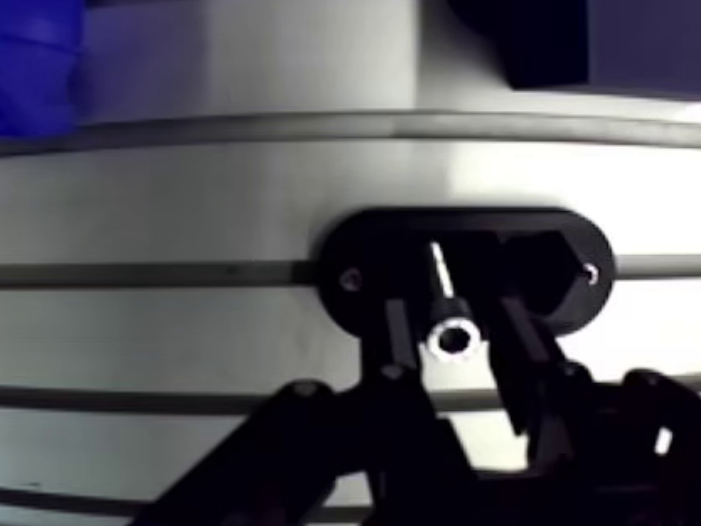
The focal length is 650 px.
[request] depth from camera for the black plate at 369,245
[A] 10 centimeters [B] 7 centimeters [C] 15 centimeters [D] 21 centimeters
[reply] D
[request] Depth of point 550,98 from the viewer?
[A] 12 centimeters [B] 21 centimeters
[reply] B
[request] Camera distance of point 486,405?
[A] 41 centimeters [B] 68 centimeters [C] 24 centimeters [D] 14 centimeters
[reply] C
